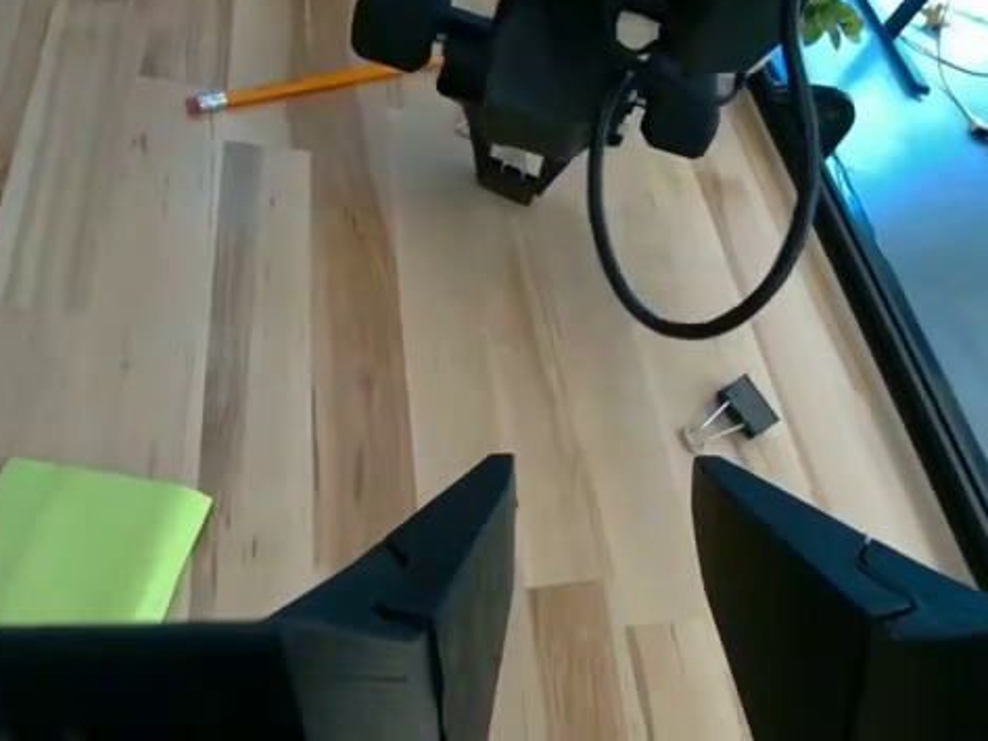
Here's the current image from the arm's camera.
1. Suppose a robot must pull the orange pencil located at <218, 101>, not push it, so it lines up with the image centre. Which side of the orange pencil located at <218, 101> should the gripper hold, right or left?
right
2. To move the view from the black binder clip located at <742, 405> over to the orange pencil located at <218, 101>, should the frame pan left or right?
left
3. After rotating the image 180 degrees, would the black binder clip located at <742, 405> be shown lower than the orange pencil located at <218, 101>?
no
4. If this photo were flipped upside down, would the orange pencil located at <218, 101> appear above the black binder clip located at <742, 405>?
no
